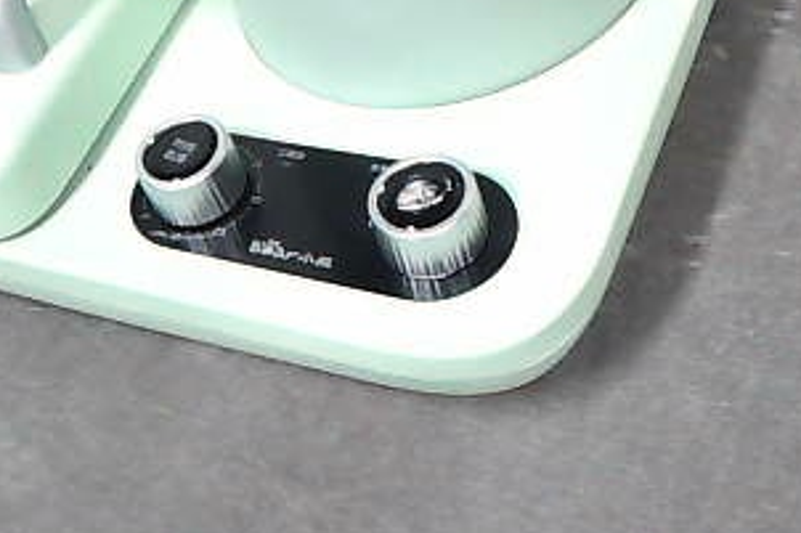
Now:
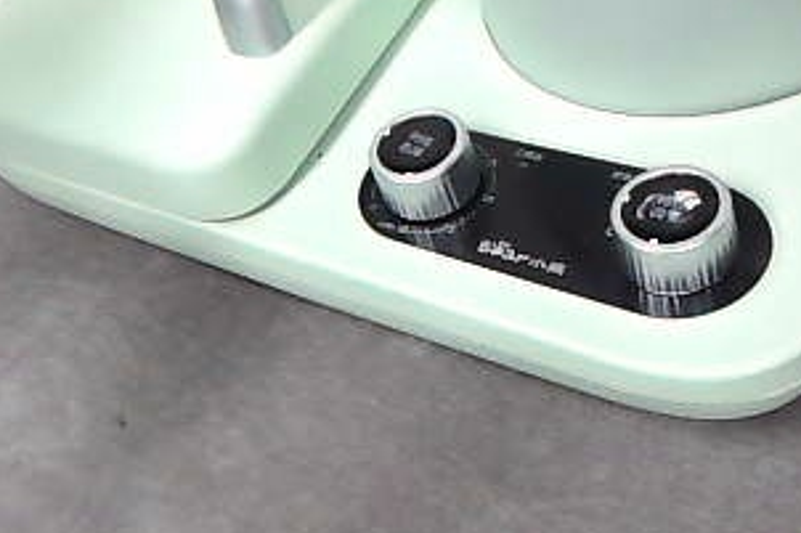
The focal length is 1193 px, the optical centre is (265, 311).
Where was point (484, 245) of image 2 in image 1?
[254, 245]
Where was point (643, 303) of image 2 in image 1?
[407, 289]
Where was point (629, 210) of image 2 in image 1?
[385, 201]
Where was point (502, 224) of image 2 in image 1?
[270, 223]
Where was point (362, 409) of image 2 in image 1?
[154, 419]
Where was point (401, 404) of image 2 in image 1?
[193, 410]
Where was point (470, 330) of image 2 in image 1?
[248, 330]
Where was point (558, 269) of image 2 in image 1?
[326, 262]
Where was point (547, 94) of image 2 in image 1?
[306, 93]
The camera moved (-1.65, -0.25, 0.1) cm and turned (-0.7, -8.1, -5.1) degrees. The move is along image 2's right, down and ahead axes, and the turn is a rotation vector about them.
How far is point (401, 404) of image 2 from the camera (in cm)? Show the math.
In image 1: (193, 410)
Lens distortion: small
With the camera's turn undone = (193, 410) rotated by (0.7, 8.1, 5.1) degrees = (354, 396)
Parallax in x = 354 - 401 = -47 px
Pixels from centre = 354 - 265 = 89 px
Depth = (focal length · move right - pixels from centre · move ahead) / parallax = (1193 · (-1.65) - 89 · 0.1) / (-47) = (-1968.45 - 8.9) / (-47) = -1977.35 / (-47) = 42.1 cm
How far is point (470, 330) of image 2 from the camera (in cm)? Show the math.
In image 1: (248, 330)
Lens distortion: small
With the camera's turn undone = (248, 330) rotated by (0.7, 8.1, 5.1) degrees = (416, 321)
Parallax in x = 416 - 470 = -54 px
Pixels from centre = 416 - 265 = 151 px
Depth = (focal length · move right - pixels from centre · move ahead) / parallax = (1193 · (-1.65) - 151 · 0.1) / (-54) = (-1968.45 - 15.1) / (-54) = -1983.55 / (-54) = 36.7 cm
